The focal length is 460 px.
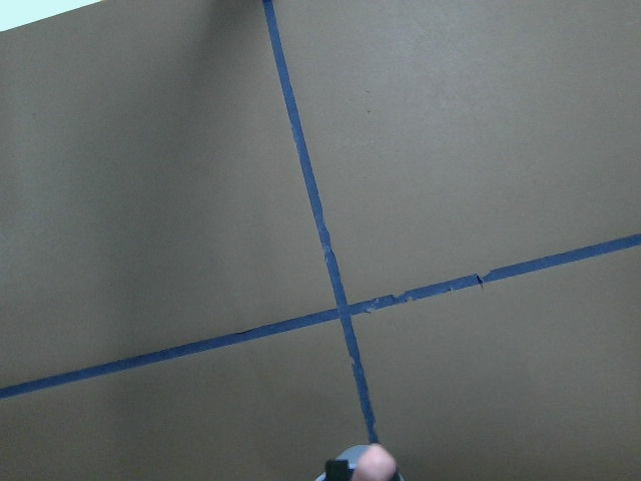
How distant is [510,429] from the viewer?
394 mm

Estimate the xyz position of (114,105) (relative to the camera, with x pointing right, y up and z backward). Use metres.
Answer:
(-0.221, 0.142, -0.494)

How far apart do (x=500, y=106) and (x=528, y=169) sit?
68 millimetres

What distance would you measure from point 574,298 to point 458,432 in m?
0.156

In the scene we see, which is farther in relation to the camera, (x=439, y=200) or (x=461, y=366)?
(x=439, y=200)

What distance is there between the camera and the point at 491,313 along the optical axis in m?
0.413

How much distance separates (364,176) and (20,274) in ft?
1.184

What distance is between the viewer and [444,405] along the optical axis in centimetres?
40.4

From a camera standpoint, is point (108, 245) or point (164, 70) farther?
point (164, 70)

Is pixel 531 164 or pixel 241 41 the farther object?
pixel 241 41

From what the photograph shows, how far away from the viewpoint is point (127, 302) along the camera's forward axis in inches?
17.81

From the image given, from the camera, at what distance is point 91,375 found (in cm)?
44.2

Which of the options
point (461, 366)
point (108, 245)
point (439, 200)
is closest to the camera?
point (461, 366)

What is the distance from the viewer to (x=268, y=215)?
0.453 m

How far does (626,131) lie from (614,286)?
145 millimetres

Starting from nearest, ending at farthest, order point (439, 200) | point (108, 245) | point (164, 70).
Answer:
1. point (439, 200)
2. point (108, 245)
3. point (164, 70)

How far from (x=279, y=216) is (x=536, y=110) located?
0.266 metres

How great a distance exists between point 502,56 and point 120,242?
421 millimetres

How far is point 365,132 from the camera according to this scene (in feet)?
1.500

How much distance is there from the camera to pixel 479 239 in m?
0.426

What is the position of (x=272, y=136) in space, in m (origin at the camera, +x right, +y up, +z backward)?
(-0.049, 0.103, -0.467)

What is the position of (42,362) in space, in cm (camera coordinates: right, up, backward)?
(-27.2, -12.0, -45.0)

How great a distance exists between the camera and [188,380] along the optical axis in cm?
43.2
